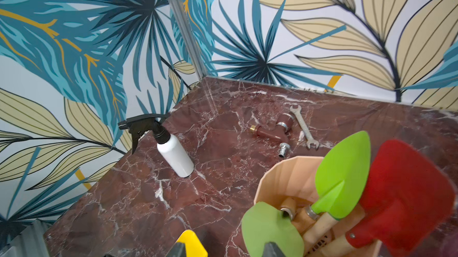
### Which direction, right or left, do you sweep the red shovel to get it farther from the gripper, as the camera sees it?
Right.

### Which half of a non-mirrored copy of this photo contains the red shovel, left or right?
Right.

